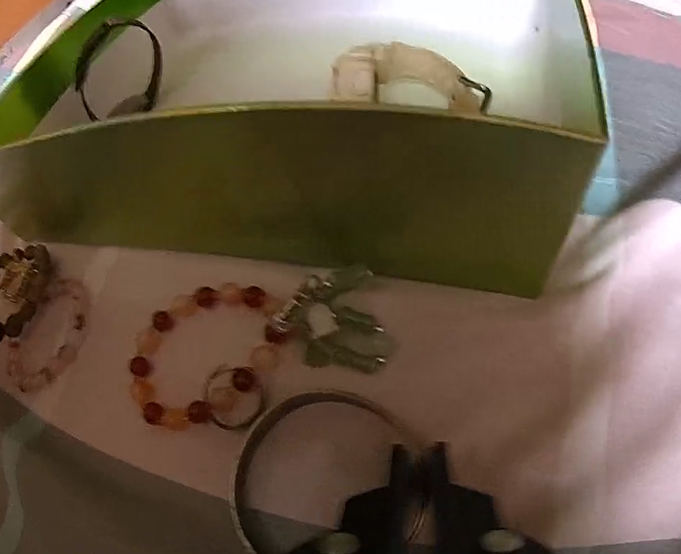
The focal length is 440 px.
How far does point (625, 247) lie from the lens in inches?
5.50

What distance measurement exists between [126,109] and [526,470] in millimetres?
284

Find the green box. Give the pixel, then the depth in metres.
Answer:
(282, 203), 0.130 metres

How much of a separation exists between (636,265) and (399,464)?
0.378ft

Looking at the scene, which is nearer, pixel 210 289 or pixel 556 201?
pixel 556 201

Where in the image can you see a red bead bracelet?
(197,359)

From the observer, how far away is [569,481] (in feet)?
0.348

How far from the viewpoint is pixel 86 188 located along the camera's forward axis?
146 mm

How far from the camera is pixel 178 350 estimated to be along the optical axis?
0.153 m

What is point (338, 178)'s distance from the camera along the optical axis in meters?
0.114

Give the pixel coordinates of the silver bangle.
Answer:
[251,451]

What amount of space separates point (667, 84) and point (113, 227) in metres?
0.307

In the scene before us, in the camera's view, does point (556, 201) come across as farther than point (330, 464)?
No

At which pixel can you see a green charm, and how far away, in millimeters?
[347, 330], 143 millimeters

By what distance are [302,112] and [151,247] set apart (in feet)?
0.369

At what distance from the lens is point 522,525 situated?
10.2 centimetres

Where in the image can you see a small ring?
(232,397)

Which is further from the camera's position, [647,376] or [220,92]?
[220,92]

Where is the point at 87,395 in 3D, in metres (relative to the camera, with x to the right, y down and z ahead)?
(-0.104, 0.042, 0.151)

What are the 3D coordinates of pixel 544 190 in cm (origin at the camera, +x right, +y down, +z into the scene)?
(4.8, -2.2, 9.5)

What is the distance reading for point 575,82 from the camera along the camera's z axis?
0.113m

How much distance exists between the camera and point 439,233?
0.405 ft
